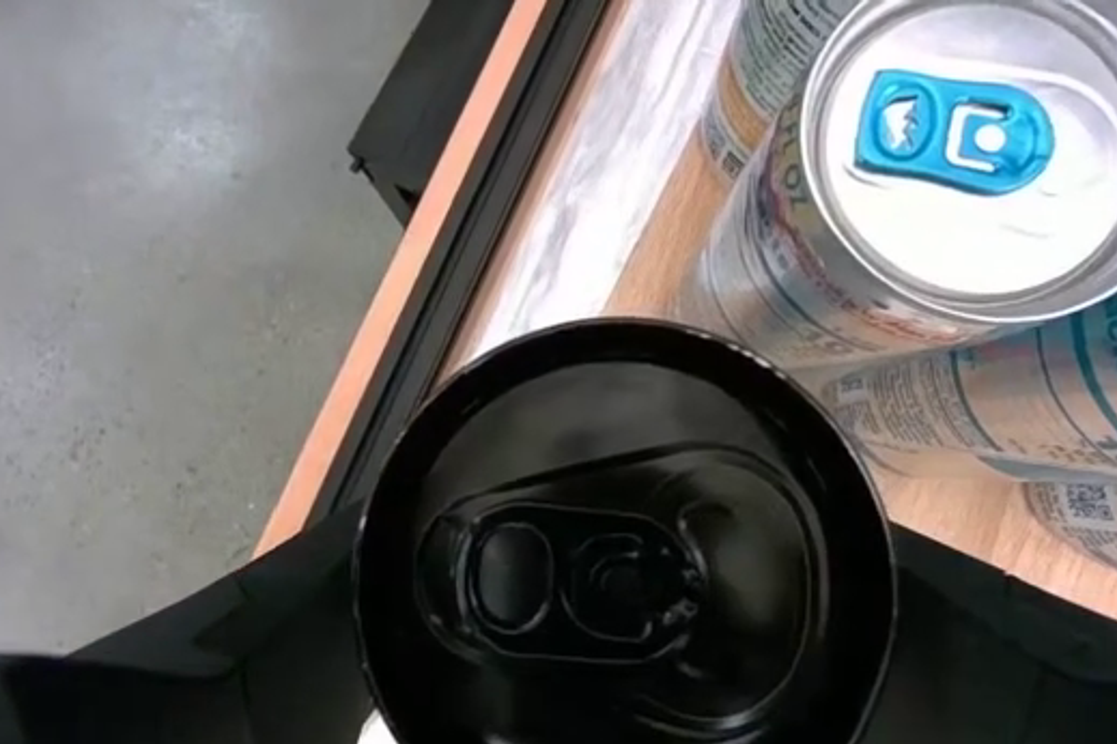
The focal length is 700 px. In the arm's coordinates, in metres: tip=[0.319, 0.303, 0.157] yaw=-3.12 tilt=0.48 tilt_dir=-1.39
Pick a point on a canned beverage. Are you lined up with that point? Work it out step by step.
Canned beverage: pixel (963, 194)
Going straight down, the gripper lands at: (587, 514)
Error right in the image ≈ 0.051 m
Error up in the image ≈ 0.042 m
Image right, in the arm's axes = (cos(yaw), sin(yaw)) = (cos(-3.12), sin(-3.12)) = (-1.000, -0.022)
Image up, in the arm's axes = (-sin(yaw), cos(yaw)) = (0.022, -1.000)
Move = error right × image right + error up × image up = 0.051 × (-1.000, -0.022) + 0.042 × (0.022, -1.000) = (-0.050, -0.043) m
Target = tip + move = (0.319, 0.303) + (-0.050, -0.043) = (0.269, 0.260) m
Length of the move = √((-0.050)² + (-0.043)²) = 0.066 m
Lined up (within 0.02 m)? 0.066 ≥ 0.02, so no
